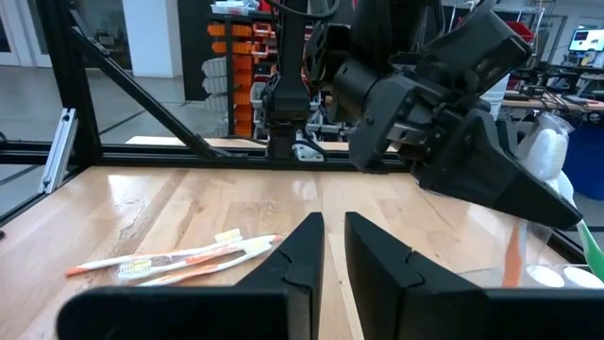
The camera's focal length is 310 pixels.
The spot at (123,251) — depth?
14.0 inches

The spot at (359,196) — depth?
20.3 inches

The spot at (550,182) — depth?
6.9 inches

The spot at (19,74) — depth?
190.8 inches

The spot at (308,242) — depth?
3.1 inches

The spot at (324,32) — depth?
11.5 inches

